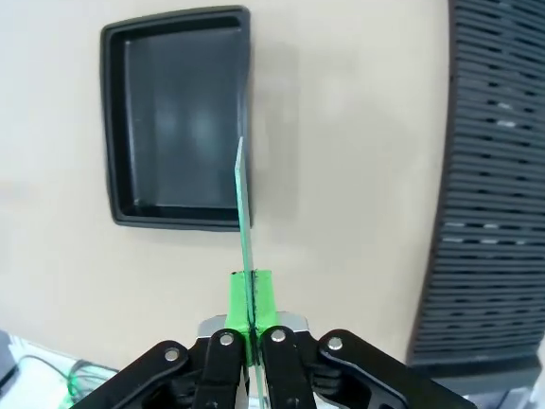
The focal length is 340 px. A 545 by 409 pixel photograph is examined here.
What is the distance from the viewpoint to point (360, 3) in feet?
0.838

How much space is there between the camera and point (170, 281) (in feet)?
1.150

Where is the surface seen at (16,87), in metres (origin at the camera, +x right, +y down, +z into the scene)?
(-0.304, -0.139, 0.311)

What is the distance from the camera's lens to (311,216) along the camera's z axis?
31.3cm

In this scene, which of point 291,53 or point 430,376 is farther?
point 430,376

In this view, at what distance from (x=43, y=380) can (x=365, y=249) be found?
76.3 centimetres

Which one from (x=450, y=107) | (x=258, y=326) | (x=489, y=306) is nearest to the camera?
(x=258, y=326)

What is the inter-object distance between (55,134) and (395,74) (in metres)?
0.350

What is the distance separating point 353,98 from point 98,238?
0.983 feet

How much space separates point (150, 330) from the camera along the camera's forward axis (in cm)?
37.4

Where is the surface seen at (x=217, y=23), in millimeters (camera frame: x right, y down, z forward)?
(-47, -153, 261)

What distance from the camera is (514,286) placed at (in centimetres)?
28.9

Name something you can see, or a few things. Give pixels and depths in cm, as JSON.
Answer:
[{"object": "empty ESD tray", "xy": [177, 128], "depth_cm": 30.2}, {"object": "ribbed rack", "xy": [507, 161], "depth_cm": 25.9}]

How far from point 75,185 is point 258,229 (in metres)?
0.208

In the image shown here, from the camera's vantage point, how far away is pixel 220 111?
29.3 cm

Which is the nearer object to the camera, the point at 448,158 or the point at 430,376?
the point at 448,158

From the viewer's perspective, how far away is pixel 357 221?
12.15 inches

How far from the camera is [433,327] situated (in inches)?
12.20
